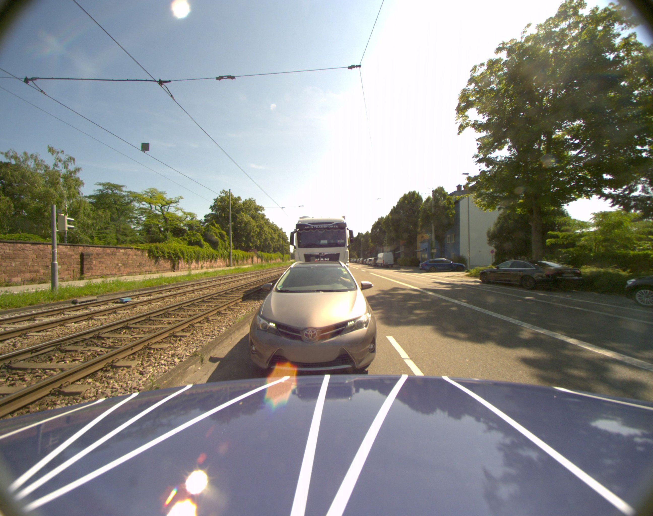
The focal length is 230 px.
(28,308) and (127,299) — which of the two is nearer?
(28,308)

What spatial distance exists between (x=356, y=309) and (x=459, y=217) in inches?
1325

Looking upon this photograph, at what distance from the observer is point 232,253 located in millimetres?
34391

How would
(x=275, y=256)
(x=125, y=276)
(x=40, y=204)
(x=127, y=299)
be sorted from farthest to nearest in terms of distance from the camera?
(x=275, y=256), (x=40, y=204), (x=125, y=276), (x=127, y=299)

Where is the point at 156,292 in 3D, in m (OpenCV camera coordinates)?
(-8.48, 1.57, 11.36)

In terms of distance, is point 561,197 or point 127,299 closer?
point 127,299

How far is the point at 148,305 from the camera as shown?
315 inches

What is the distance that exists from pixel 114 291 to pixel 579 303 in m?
18.3

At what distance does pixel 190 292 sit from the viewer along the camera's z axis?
38.4 ft

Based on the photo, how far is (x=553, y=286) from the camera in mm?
10257

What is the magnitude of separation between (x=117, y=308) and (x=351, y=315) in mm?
9042

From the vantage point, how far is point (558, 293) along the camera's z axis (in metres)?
10.7

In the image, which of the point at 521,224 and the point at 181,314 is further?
the point at 521,224

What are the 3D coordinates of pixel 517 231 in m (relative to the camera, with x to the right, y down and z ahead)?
(15.66, -2.43, 18.99)

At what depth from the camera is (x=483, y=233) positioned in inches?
1214

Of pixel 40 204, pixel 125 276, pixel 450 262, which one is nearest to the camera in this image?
pixel 125 276

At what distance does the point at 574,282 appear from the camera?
398 inches

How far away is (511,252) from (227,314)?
23.3m

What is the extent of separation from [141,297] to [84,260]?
25.5 feet

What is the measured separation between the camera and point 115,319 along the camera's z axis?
6518 millimetres

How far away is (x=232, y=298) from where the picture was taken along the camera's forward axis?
999 cm

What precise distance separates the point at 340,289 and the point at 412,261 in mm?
37087

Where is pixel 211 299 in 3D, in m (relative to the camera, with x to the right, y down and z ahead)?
(-4.71, 1.57, 9.31)
